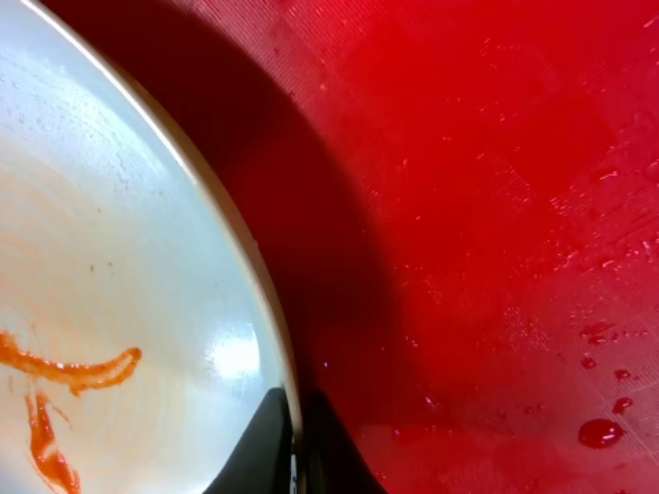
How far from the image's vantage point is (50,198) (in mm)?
92

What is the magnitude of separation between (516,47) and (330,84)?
28 mm

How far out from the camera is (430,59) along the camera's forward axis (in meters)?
0.070

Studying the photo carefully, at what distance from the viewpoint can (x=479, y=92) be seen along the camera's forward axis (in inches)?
2.75

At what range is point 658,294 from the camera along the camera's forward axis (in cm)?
7.4

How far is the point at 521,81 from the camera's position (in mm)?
68

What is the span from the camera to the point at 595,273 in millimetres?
75

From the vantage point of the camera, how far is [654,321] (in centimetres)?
7.6

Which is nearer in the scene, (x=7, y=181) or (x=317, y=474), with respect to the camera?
(x=317, y=474)

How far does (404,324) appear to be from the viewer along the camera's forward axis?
8.6 centimetres

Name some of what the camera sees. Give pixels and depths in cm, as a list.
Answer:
- tray (521, 206): 7.4 cm
- plate (25, 247): 9.9 cm

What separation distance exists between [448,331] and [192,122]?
0.062 meters

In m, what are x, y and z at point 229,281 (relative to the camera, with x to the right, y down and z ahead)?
(-0.020, 0.007, 0.089)

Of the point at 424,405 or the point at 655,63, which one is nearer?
the point at 655,63

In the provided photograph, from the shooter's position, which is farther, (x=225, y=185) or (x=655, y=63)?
(x=225, y=185)

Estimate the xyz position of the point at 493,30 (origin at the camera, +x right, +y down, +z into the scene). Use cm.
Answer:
(2.4, -3.2, 6.7)

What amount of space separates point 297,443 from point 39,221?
0.243ft
